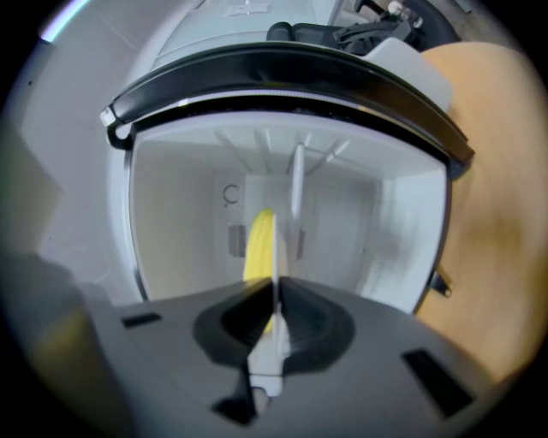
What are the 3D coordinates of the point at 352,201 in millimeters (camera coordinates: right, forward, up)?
(195, 299, 38)

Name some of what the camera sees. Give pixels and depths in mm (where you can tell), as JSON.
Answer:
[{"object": "corn", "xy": [258, 244], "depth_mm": 151}, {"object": "plate", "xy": [276, 257]}]

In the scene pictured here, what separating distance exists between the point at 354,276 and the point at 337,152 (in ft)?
1.070

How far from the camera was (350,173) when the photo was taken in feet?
0.697

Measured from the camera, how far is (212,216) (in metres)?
0.301

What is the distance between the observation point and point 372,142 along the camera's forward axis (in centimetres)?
9.9

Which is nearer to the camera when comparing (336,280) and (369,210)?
(369,210)

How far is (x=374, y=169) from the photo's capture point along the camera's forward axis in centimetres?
16.8

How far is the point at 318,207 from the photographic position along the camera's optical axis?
304 mm

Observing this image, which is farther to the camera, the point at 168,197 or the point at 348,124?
the point at 168,197

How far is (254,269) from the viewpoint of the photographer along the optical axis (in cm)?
14.7

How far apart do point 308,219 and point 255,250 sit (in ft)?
0.633

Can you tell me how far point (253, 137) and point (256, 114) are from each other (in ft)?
0.086

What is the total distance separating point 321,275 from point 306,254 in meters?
0.081

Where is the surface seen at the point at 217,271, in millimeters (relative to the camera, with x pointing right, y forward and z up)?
(-159, 324, -153)

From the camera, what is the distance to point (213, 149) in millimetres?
141

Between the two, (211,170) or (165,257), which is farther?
(211,170)

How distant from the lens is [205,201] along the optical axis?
10.37 inches
